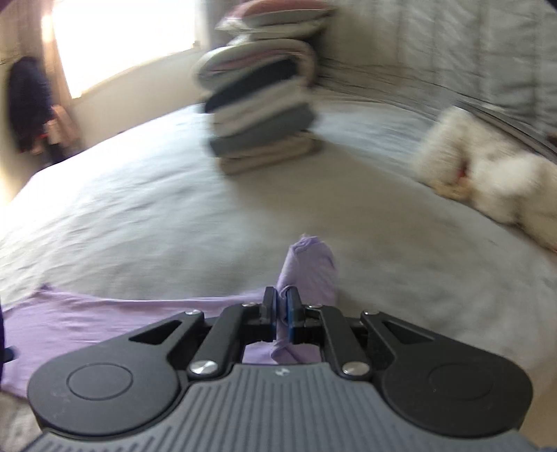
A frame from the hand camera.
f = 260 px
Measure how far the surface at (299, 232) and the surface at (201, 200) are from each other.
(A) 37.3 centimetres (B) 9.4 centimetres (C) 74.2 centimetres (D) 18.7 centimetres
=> D
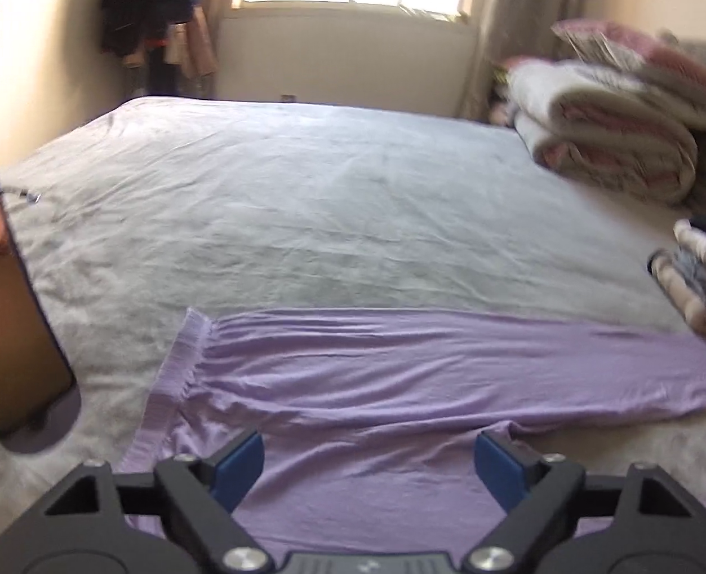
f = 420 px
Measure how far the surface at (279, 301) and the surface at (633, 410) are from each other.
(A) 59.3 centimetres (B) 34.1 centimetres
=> B
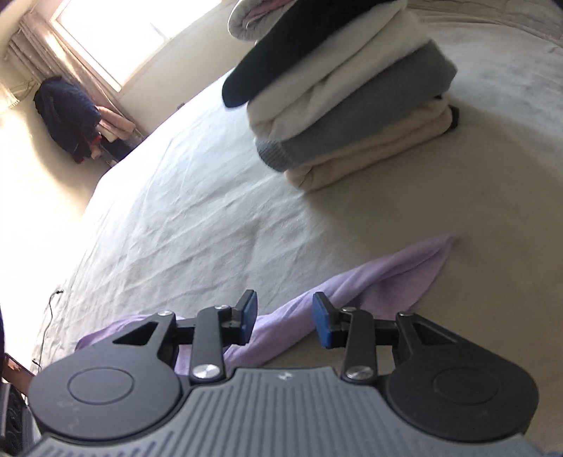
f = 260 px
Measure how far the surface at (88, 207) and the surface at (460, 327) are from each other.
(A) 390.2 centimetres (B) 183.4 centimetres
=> B
